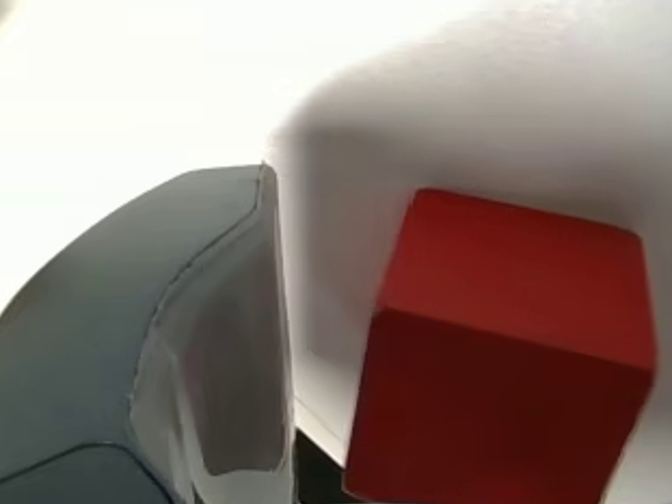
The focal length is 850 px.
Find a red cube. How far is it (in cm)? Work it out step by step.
Position in the image: (500, 355)
Endpoints: (369, 339), (650, 389)
Apparent size = sqrt((650 - 369)^2 + (389 - 339)^2) = 285 px
True size: about 3.9 cm
Depth = focal length * true size / apparent size = 850 * 3.9 / 285 = 11.6 cm
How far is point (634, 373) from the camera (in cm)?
11.6
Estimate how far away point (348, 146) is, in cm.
15.4
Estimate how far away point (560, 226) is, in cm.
14.5
